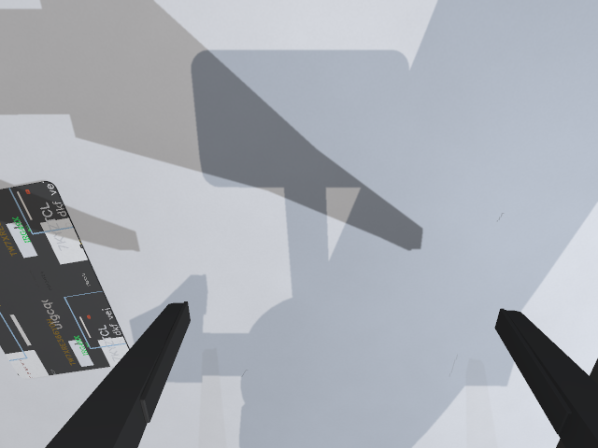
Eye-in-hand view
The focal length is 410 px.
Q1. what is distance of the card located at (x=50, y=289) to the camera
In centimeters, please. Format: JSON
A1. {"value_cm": 16.4}

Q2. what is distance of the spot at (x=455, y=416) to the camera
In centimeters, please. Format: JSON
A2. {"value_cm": 19.4}

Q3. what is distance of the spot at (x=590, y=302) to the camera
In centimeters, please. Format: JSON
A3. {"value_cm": 16.7}

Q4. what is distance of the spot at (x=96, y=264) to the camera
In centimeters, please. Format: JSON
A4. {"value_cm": 16.0}

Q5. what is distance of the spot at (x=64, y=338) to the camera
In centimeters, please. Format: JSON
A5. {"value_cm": 17.4}

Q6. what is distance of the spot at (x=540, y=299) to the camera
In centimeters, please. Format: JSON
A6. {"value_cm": 16.6}

